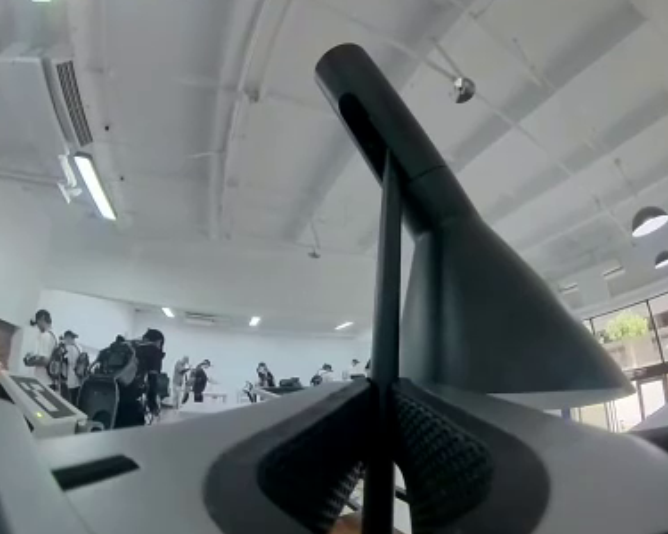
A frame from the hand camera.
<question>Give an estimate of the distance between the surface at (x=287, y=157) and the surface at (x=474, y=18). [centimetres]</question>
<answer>262.7 centimetres.</answer>
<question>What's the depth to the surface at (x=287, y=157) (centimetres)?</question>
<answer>340.7 centimetres.</answer>
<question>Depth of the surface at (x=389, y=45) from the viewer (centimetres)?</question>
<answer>200.2 centimetres.</answer>
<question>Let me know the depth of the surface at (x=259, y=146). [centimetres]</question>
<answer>319.7 centimetres.</answer>
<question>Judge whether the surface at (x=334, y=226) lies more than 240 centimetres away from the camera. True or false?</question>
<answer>True.</answer>
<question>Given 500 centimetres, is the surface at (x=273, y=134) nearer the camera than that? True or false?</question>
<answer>True.</answer>
